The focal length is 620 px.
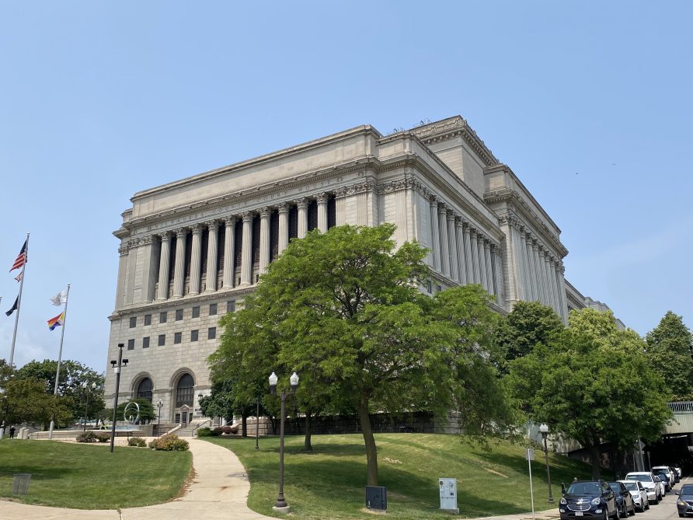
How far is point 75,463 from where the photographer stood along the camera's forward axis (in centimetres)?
3226

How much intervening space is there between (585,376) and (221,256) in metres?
47.3

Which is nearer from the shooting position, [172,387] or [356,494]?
[356,494]

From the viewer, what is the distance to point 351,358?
87.0 feet

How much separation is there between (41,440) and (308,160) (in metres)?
42.2

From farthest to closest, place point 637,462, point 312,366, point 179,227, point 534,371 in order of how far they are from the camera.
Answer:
point 179,227, point 637,462, point 534,371, point 312,366

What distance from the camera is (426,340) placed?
26.7 metres

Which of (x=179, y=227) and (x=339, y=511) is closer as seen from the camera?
(x=339, y=511)

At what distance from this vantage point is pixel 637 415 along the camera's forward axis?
44582mm

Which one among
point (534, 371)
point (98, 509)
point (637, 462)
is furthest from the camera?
point (637, 462)

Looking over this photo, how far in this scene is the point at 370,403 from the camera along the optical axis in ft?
101

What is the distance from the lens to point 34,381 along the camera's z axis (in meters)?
31.2

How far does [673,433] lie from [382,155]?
45.1 meters

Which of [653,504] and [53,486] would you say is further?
[653,504]

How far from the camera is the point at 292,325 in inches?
1105

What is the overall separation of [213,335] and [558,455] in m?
39.1

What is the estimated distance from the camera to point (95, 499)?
23.4 m

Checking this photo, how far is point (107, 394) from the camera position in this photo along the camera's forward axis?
7718 cm

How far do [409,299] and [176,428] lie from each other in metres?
39.0

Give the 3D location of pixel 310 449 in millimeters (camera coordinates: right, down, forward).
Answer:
(-2339, 12302, 39970)

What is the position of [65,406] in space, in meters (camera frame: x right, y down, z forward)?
(-14.35, 7.51, 31.93)

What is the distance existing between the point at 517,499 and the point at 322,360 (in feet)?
48.0

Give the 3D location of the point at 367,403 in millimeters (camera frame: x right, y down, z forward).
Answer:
(1005, 6695, 28803)
